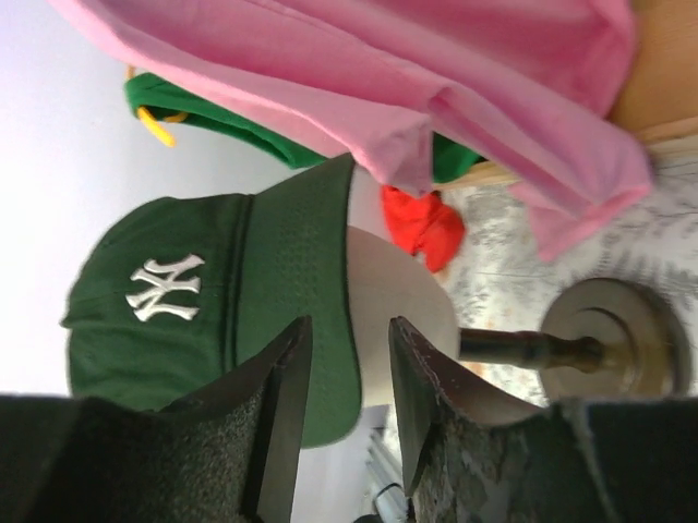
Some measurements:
Input: Depth reading at the point at (29,365) (centimeters)? Roughly is fine.
Output: I'd say 70 cm.
Input: Between the point at (464,184) and the point at (65,90), how far is it (centimeters)? Roughly is fine.
Output: It's about 65 cm.
Input: How much is the distance from the point at (29,365) to the point at (418,16) (centimeters)? Roughly is fine.
Output: About 78 cm.
Input: Give me the range from the camera to the point at (621,363). (Unit: centimeters) Roughly is fine.
Output: I'd estimate 37 cm.
